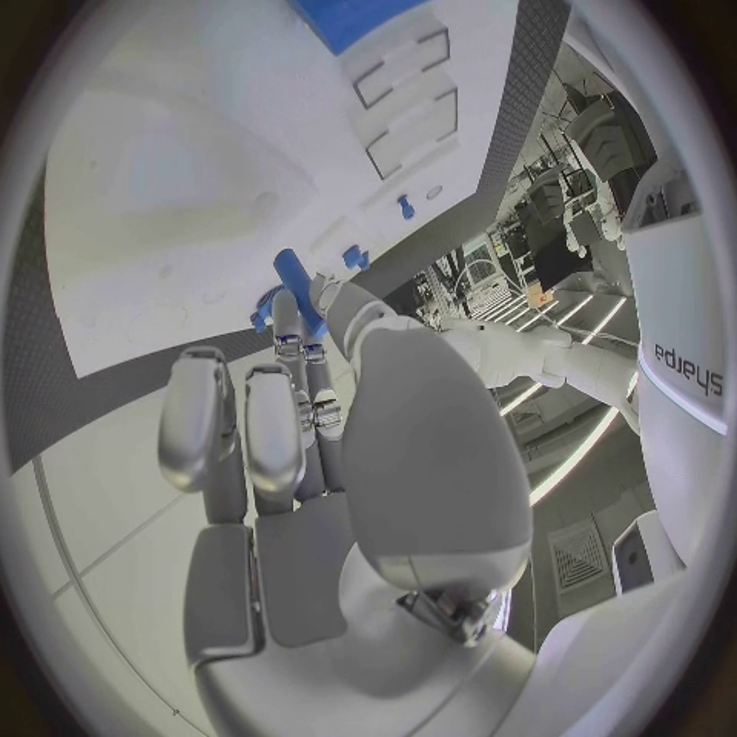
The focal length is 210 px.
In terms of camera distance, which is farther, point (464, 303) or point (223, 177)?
point (464, 303)

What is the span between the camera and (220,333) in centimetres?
25.4

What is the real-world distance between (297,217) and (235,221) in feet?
0.168

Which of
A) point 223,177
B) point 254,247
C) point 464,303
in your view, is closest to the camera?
point 223,177

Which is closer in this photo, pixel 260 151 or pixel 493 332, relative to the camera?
pixel 260 151

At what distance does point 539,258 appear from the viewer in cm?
207.0

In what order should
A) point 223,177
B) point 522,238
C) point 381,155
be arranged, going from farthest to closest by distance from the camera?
point 522,238
point 381,155
point 223,177

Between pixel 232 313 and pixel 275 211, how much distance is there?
5.86 inches

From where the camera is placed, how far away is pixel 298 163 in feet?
0.332

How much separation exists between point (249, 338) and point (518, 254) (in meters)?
3.671

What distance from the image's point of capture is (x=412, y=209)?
190mm

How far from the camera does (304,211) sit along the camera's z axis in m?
0.147

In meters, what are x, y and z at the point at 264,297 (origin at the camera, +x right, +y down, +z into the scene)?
(-0.126, -0.073, 0.246)

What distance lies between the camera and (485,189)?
26.1cm

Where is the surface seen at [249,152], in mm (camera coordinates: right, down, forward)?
(-59, -91, 77)

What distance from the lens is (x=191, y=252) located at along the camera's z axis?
0.355ft

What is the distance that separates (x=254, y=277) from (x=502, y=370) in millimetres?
441

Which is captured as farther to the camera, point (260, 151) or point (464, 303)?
point (464, 303)

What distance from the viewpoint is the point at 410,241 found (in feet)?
1.168

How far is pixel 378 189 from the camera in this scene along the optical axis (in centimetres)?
16.4

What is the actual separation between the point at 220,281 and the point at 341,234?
0.432 ft

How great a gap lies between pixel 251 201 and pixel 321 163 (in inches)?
1.99

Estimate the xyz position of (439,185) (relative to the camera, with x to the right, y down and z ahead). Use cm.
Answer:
(9.1, -16.9, 19.5)
